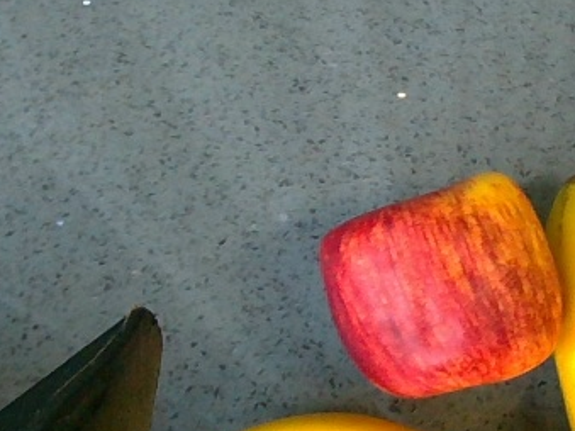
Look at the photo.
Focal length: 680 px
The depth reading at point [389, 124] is 28.5 centimeters.
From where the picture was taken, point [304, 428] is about 20.4 centimeters away.
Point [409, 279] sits 18.1 centimeters from the camera.
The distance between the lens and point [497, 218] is 18.4 centimeters.
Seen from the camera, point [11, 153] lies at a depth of 31.6 centimeters.
